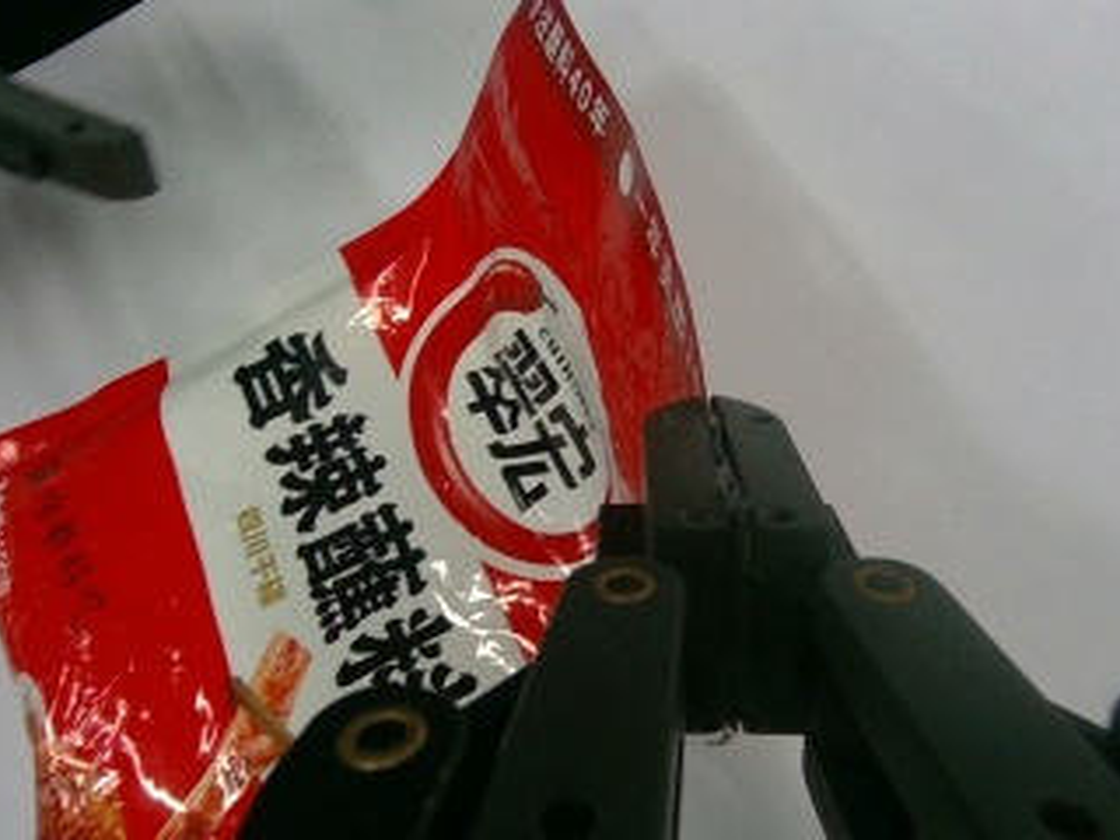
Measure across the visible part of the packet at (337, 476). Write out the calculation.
Physical span ≈ 17.9 cm
Opposite edges: (24, 719), (664, 225)
Span in pixels = √((664 - 24)² + (719 - 225)²) = 808 px
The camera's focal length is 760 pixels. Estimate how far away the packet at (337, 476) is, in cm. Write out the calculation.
Depth = focal length · physical span / span in pixels = 760 · 17.9 / 808 = 16.8 cm
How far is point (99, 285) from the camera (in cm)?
24.0
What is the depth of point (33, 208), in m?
0.259
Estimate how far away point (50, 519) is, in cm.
19.0
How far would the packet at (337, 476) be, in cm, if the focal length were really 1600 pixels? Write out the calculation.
Depth = focal length · physical span / span in pixels = 1600 · 17.9 / 808 = 35.4 cm
